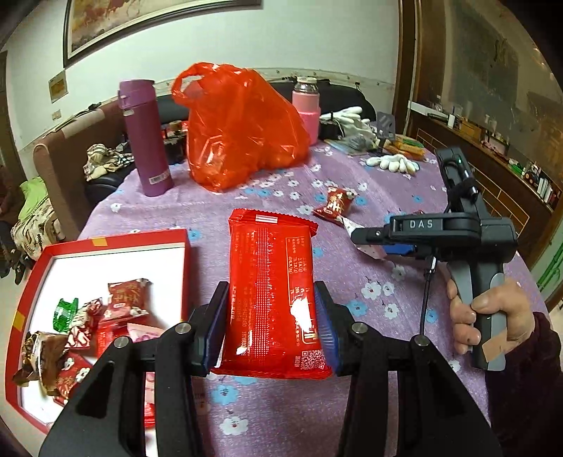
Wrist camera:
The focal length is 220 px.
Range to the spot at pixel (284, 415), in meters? 0.125 m
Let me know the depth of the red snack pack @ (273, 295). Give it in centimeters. 10.7 cm
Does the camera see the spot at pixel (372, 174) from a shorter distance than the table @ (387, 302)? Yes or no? no
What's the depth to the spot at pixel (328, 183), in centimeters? 37.8 cm
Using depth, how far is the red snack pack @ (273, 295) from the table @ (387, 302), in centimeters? 16.8 cm
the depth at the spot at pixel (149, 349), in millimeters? 66 mm
